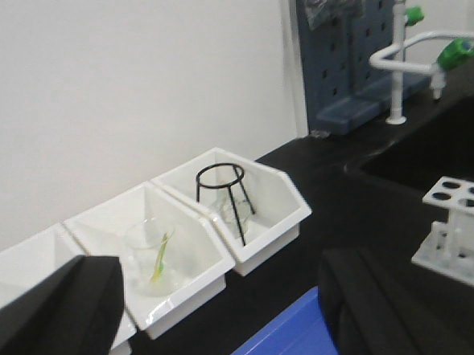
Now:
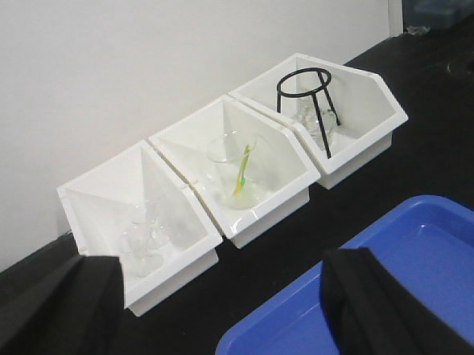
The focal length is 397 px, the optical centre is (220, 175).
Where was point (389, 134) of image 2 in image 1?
[296, 226]
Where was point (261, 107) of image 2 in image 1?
[181, 195]
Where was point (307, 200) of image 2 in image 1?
[224, 287]
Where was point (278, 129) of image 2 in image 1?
[195, 218]
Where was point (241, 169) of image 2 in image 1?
[159, 255]
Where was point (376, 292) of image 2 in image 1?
out of view
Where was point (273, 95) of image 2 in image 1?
[193, 185]
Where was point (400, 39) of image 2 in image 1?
[305, 140]
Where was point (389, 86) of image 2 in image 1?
[295, 182]
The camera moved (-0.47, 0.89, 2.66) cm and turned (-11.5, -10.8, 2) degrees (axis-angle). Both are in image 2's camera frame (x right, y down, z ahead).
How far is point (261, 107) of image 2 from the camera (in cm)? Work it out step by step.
Same point in image 1: (181, 195)
Lens distortion: small
With the camera's turn undone = (181, 195) rotated by (11.5, 10.8, -2) degrees = (256, 115)
Parallax in y = 115 - 107 = 8 px, too small to triangulate
Estimated depth ~ 60.7 cm
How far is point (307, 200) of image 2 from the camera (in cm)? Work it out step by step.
Same point in image 1: (224, 287)
Lens distortion: small
With the camera's turn undone = (224, 287) rotated by (11.5, 10.8, -2) degrees = (301, 204)
Parallax in x = 301 - 307 = -6 px, too small to triangulate
Estimated depth ~ 57.8 cm
